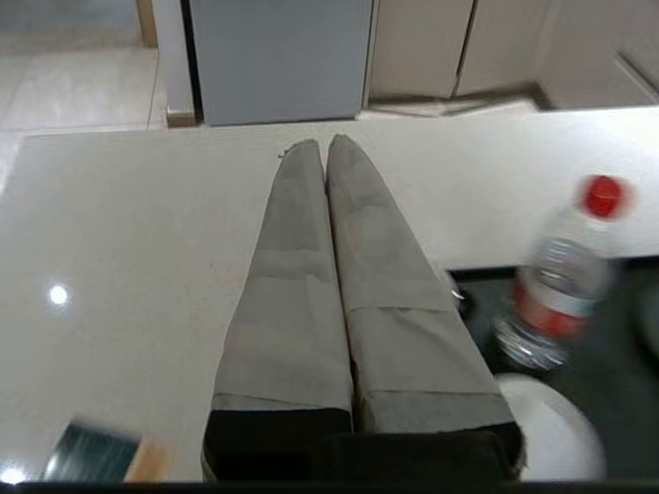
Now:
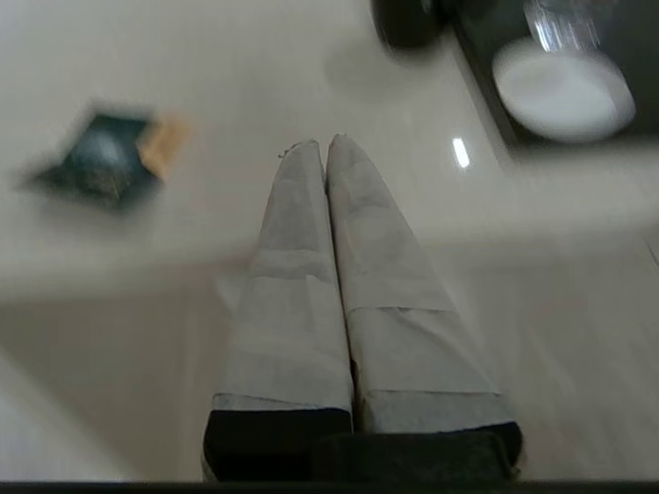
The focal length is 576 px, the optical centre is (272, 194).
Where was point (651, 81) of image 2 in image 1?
[614, 416]
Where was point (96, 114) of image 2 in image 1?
[72, 428]
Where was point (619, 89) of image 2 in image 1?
[589, 436]
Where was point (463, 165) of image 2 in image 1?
out of view
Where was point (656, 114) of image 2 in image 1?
[621, 464]
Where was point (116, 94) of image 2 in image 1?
[93, 398]
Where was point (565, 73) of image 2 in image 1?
[534, 405]
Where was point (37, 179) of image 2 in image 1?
out of view
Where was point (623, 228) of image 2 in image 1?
out of view
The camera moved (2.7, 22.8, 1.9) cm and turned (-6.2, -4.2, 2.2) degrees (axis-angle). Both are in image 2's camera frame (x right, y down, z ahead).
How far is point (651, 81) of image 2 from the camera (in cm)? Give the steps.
Match in image 1: (614, 416)
Lens distortion: small
With the camera's turn undone = (614, 416) rotated by (6.2, 4.2, -2.2) degrees = (668, 342)
Disparity in y = 342 − 81 = 261 px
Pixels from centre = 342 − 194 = 148 px
Depth = (focal length × move down − pixels from centre × move ahead) ÷ disparity = (576 × 22.8 − 148 × 1.9) ÷ 261 = (13132.8 − 281.2) ÷ 261 = 12851.6 ÷ 261 = 49.2 cm
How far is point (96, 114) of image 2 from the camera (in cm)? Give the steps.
Match in image 1: (72, 428)
Lens distortion: small
With the camera's turn undone = (72, 428) rotated by (6.2, 4.2, -2.2) degrees = (132, 360)
Disparity in y = 360 − 114 = 246 px
Pixels from centre = 360 − 194 = 166 px
Depth = (focal length × move down − pixels from centre × move ahead) ÷ disparity = (576 × 22.8 − 166 × 1.9) ÷ 246 = (13132.8 − 315.4) ÷ 246 = 12817.4 ÷ 246 = 52.1 cm
